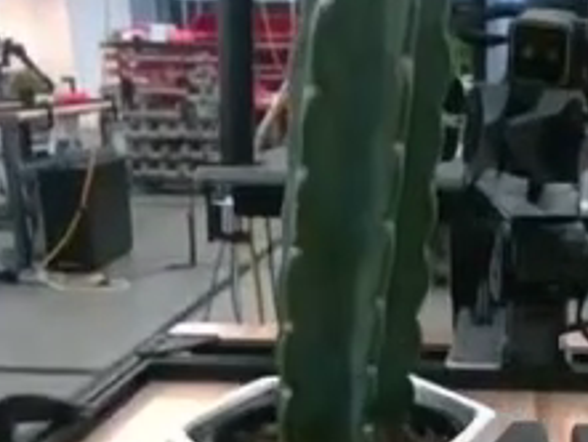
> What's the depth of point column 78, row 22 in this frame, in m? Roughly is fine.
5.44 metres from the camera.
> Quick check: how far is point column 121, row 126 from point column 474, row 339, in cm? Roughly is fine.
Close to 460 centimetres.
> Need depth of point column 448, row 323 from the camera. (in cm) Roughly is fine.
Roughly 94 centimetres from the viewpoint.
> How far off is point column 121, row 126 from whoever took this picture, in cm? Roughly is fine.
About 528 centimetres from the camera.
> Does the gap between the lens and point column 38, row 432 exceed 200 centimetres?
nope
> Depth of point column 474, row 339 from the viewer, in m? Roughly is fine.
Estimated at 0.87 metres.
